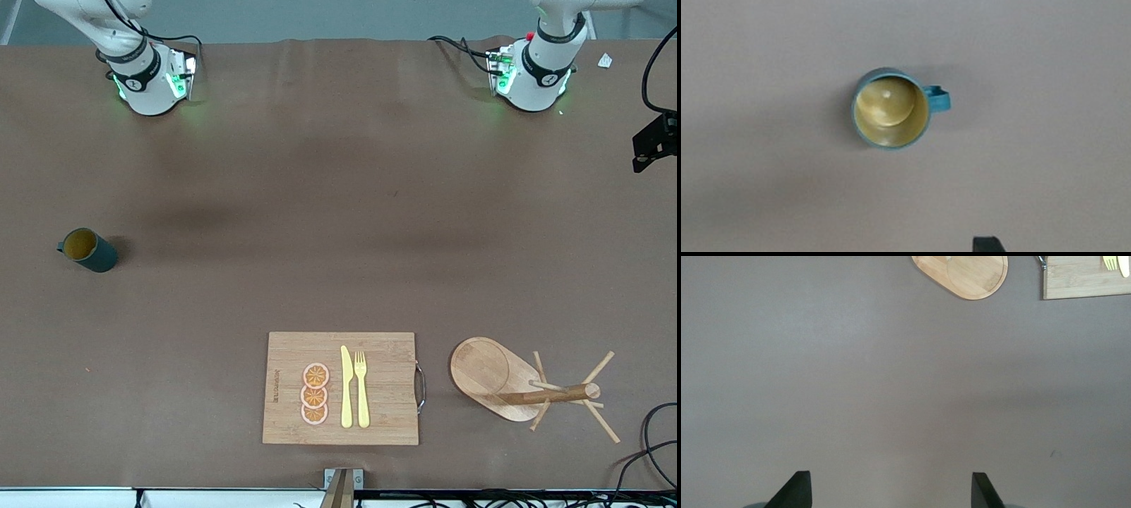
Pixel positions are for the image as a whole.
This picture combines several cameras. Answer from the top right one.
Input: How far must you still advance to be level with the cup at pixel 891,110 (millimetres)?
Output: approx. 431 millimetres
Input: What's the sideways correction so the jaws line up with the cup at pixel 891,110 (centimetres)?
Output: 5.3 centimetres to the right
